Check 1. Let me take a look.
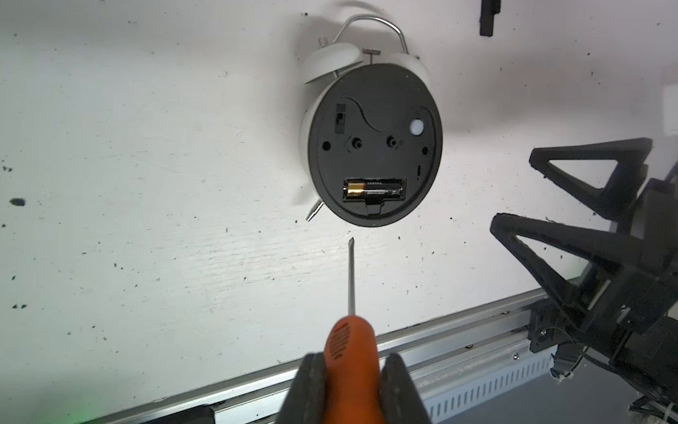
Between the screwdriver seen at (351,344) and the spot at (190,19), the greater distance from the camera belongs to the spot at (190,19).
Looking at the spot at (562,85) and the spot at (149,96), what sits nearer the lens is the spot at (149,96).
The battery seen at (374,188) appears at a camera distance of 25.6 centimetres.
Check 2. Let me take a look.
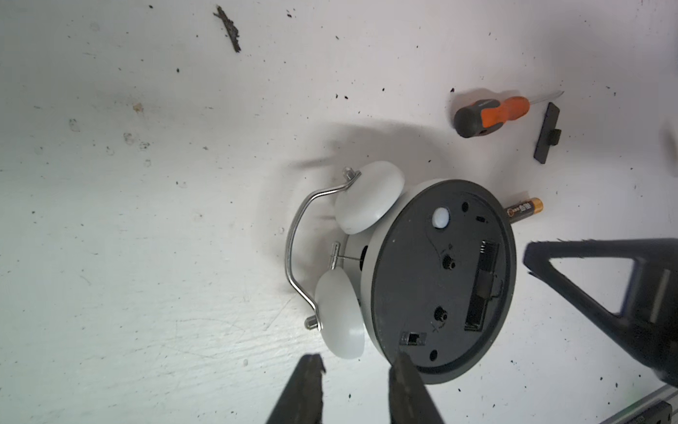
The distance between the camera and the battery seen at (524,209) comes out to 28.5 centimetres.
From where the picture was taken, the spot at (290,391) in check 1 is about 7.0 centimetres away.
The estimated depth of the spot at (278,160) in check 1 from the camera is 27.3 centimetres.
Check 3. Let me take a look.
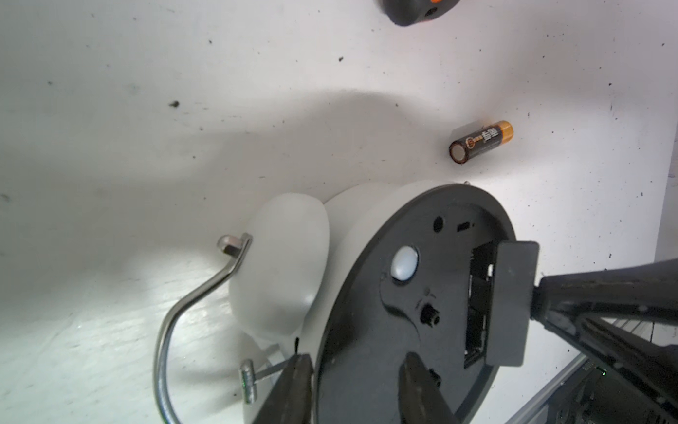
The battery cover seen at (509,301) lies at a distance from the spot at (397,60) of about 11.8 centimetres.
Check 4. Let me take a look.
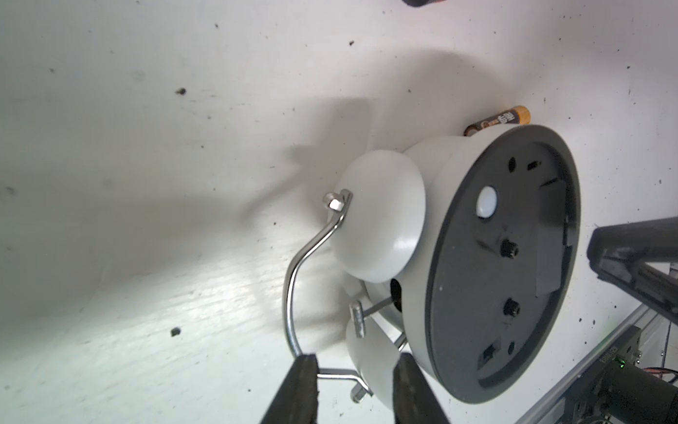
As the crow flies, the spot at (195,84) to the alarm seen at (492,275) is 13.4 centimetres.
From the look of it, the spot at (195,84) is 11.1 centimetres from the camera.
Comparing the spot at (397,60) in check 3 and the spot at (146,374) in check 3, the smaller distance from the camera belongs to the spot at (146,374) in check 3.
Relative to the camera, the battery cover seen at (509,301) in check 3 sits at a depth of 13.9 centimetres.
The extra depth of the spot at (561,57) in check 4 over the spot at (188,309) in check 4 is 9.9 centimetres.
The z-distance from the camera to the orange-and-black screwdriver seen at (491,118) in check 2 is 23.8 centimetres.
